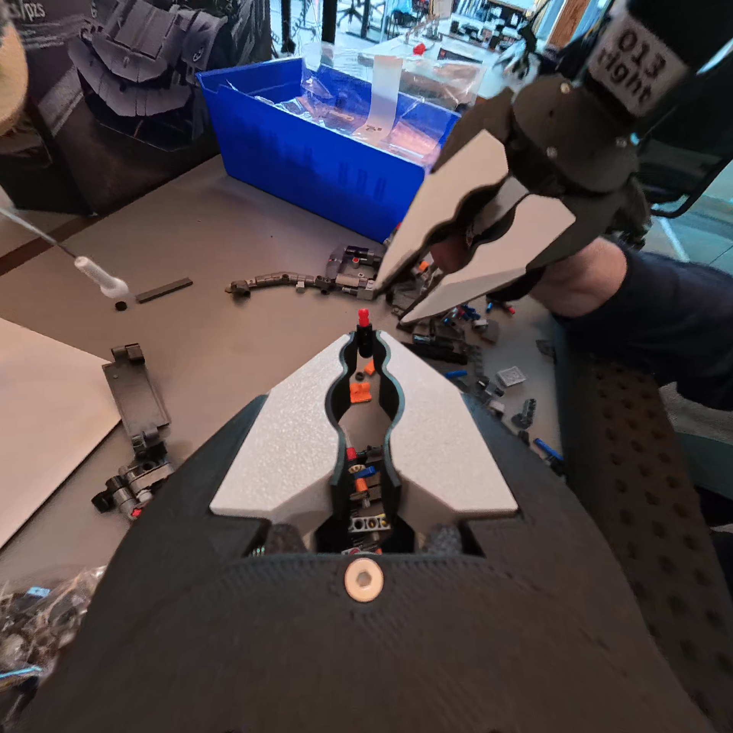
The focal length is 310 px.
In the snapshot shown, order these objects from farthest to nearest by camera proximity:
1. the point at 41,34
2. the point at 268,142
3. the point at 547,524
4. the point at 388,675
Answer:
the point at 268,142
the point at 41,34
the point at 547,524
the point at 388,675

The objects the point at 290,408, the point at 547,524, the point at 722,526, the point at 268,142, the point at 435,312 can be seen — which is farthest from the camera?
the point at 722,526

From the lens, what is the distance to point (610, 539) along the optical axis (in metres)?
0.204

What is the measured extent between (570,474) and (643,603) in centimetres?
8.2

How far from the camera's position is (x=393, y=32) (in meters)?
3.835

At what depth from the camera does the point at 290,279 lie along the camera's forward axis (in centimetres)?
31.5

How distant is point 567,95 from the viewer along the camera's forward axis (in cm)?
16.2

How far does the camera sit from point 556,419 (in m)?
0.280

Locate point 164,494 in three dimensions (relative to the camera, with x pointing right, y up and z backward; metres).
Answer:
(-0.043, -0.027, -0.066)

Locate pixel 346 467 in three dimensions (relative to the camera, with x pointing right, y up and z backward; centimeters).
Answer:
(-0.5, -2.6, -7.9)

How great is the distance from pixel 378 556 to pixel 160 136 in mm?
493

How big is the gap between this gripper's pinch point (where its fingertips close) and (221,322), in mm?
182

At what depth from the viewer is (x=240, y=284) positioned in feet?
0.957

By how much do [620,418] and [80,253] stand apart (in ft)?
1.693

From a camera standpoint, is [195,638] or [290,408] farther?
[290,408]

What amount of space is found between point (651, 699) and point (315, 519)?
59 millimetres

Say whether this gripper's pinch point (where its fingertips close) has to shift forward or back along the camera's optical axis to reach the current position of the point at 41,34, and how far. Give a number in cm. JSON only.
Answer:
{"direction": "forward", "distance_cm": 8.6}

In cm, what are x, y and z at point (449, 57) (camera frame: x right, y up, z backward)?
(35.1, 129.8, -129.3)

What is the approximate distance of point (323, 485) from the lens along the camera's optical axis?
0.224ft

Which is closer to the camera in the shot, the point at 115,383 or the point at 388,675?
the point at 388,675

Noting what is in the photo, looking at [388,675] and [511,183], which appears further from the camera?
[511,183]

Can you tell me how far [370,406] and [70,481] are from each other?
7.82 inches

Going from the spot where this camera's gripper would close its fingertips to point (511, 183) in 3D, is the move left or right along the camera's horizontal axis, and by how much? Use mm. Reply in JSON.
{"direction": "right", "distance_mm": 83}

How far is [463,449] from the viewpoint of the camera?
76mm

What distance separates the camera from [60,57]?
0.831 feet

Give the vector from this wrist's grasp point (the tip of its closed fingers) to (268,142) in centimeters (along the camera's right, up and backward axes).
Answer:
(-11.4, 24.4, -20.5)

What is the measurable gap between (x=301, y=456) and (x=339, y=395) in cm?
3.0
